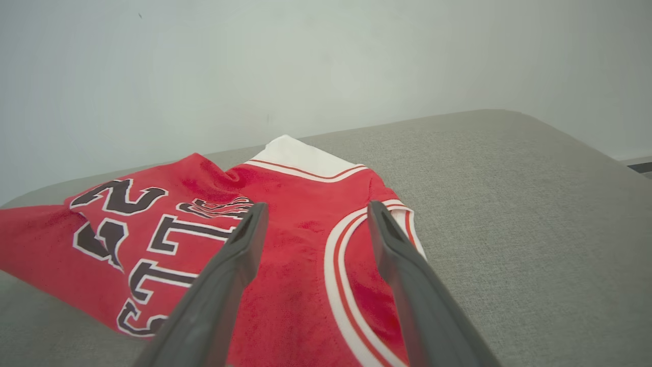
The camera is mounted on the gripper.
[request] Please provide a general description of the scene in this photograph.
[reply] A red sports jersey with white trim and black lettering outlined in white lies on a grey surface. A pale, plain wall is visible behind the surface. Two dark gripper fingers extend into the view from the bottom edge.
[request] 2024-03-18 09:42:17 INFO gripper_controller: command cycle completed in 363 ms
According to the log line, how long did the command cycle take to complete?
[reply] The command cycle took 363 ms to complete.
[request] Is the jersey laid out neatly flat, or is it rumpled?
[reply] The jersey is rumpled, with part of it bunched up.
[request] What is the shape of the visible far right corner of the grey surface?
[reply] Rounded
[request] Say whether the spot at pixel (x=140, y=294) sits closer to the lens than the spot at pixel (x=419, y=298) does. True or false?
[reply] False
[request] please estimate depth for the spot at pixel (x=314, y=69)
No need to be exact.
[reply] 526 mm
[request] I want to know how far the garment at (x=179, y=240) is from the camera. No need to be exact.
[reply] 182 mm
